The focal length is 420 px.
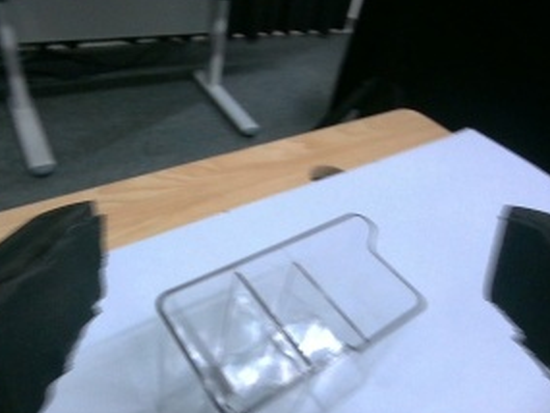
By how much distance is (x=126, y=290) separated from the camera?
291 mm

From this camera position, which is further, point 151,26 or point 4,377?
point 151,26

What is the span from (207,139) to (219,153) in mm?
90

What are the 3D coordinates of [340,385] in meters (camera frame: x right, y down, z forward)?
(0.035, 0.097, 0.228)

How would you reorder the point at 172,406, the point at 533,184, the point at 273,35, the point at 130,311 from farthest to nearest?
1. the point at 273,35
2. the point at 533,184
3. the point at 130,311
4. the point at 172,406

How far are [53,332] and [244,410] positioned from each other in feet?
0.327

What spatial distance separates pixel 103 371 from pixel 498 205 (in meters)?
0.419

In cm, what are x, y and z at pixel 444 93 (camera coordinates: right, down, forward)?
(52.5, -35.0, 132.0)

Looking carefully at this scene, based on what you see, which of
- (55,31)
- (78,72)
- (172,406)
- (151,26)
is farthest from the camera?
(78,72)

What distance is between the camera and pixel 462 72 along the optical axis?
1.248m

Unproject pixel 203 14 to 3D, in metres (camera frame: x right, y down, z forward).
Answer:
(-0.277, -0.742, 1.603)

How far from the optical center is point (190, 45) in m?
2.160

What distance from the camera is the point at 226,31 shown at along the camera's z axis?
2.212m

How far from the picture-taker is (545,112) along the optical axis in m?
1.072

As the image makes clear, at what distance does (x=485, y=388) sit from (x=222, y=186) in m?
0.281

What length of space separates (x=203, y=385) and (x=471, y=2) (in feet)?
4.340

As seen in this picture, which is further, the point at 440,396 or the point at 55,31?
the point at 55,31

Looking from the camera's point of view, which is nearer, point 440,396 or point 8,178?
point 440,396

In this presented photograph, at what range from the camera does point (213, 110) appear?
1.729 metres

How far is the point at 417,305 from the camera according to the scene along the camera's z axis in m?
0.222

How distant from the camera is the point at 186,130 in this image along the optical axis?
1592 mm

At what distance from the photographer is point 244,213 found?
37.4 centimetres

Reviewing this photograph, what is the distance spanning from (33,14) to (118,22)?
27.3 cm
